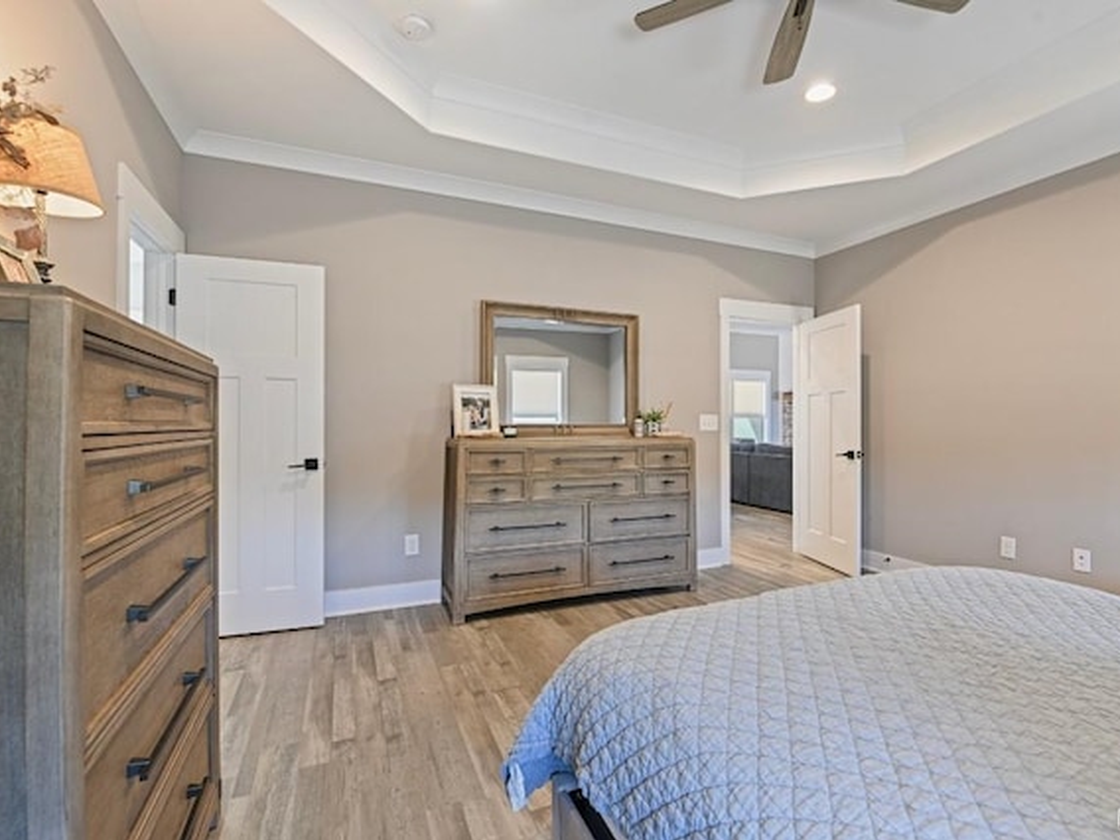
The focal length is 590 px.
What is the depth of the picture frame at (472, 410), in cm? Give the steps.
Edge pixels: (475, 384), (475, 435)
Physical span ≈ 31.5 cm
Span in the image = 435 - 384 = 51 px
Depth = focal length × physical span / span in the image = 590 × 31.5 / 51 = 364.4 cm
